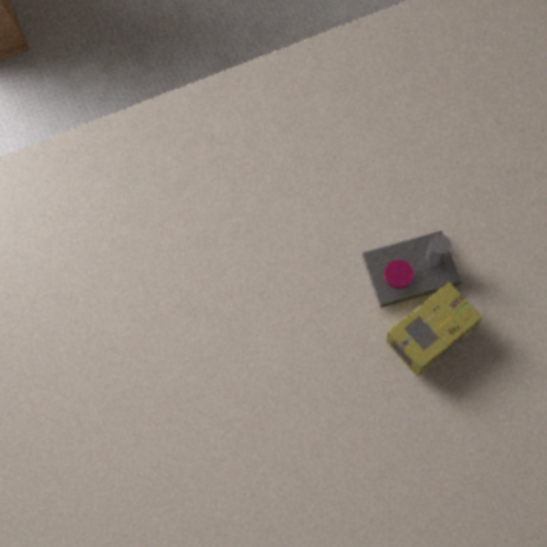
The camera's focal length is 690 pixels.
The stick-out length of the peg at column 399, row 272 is 0.6cm.
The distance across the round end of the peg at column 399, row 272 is 2.9cm.
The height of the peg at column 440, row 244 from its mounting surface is 3.1cm.
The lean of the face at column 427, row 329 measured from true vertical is 90°.
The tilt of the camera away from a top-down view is 23°.
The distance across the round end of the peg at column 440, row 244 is 2.0cm.
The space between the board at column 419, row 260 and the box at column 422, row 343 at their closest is 0.5cm.
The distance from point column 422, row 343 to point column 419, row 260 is 9.6cm.
